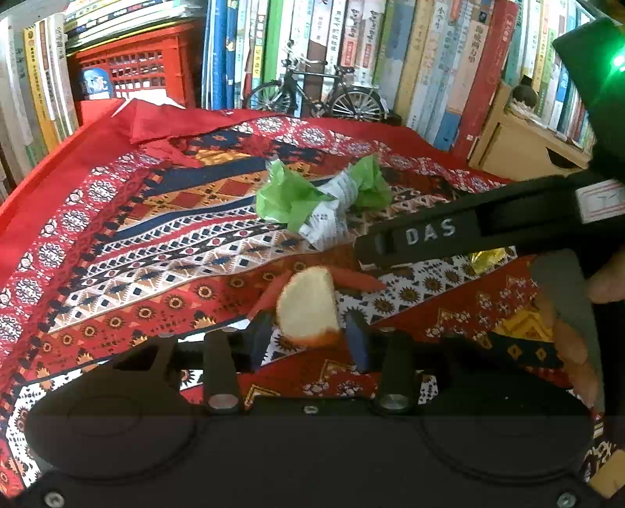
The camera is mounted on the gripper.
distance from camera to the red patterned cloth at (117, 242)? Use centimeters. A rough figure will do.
20 centimeters
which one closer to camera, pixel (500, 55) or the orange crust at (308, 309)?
The orange crust at (308, 309)
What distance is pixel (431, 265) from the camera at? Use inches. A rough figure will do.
9 inches
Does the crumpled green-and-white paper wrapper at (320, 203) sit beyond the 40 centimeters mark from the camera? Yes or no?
No
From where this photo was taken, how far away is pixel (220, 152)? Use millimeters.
291 millimeters
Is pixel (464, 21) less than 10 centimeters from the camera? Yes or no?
No
